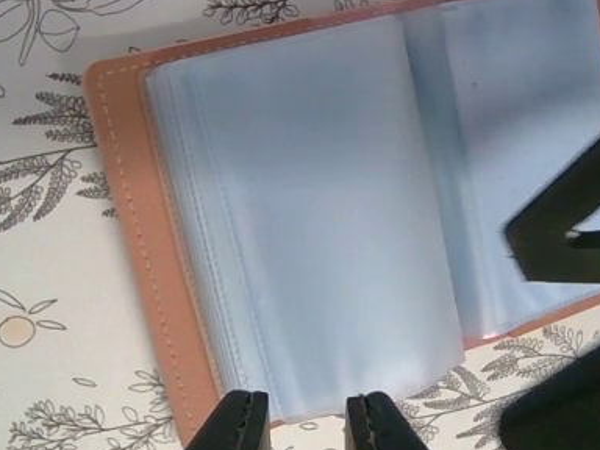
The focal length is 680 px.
1. What depth would a depth sensor at the camera report for the spot at x=408, y=49? In centimetres, please. Answer in JSON.
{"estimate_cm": 18}
2. does the camera sit more than 10 cm from the spot at x=471, y=233
Answer in JSON.
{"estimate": true}
3. Based on this photo, what's the distance between the spot at x=386, y=85 and the spot at x=438, y=361? In centimetres, please. Answer in JSON.
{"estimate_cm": 8}
4. Is it more than 7 cm from the camera to the spot at x=386, y=85? Answer in JSON.
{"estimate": true}
5. depth from camera for the spot at x=527, y=7
In centimetres, please. Answer in JSON.
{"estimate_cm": 19}
6. How far away does the spot at x=299, y=167 sit from the point where this was shot? In centimetres, please. Answer in JSON.
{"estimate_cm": 17}
7. Need depth of the spot at x=438, y=361 from the camera. In centimetres, please. Answer in JSON.
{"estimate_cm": 19}
